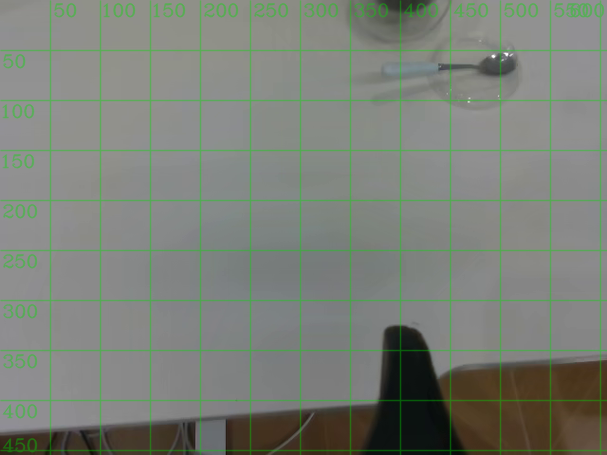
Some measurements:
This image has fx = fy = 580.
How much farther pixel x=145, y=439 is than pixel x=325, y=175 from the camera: 715 millimetres.
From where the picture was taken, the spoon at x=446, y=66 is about 584 millimetres away.
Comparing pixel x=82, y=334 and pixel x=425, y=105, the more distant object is pixel x=425, y=105.
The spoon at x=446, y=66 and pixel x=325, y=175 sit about 172 millimetres from each other.
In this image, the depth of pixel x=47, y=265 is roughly 501 millimetres.
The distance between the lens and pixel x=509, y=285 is 491 millimetres.
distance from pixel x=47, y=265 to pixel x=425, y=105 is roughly 376 millimetres
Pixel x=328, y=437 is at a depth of 1236 millimetres.
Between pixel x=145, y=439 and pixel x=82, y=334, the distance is 870 millimetres.
